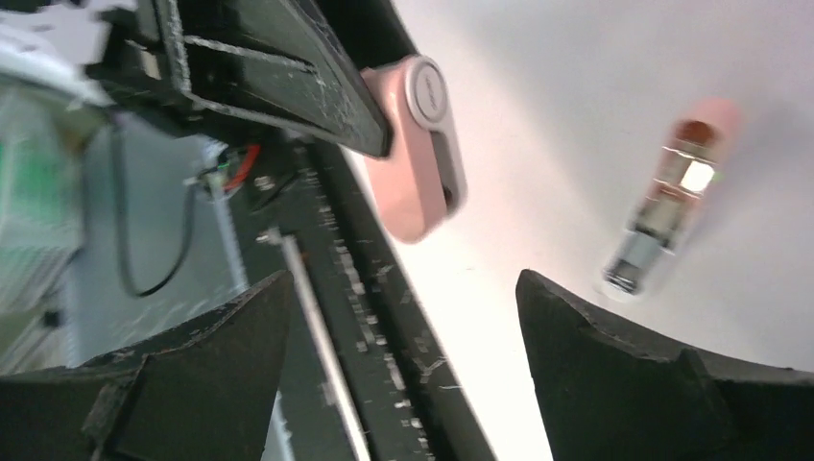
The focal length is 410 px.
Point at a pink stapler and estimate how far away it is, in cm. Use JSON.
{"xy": [417, 178], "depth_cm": 14.3}
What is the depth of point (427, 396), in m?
0.287
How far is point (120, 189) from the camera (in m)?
0.600
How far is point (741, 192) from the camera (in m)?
0.211
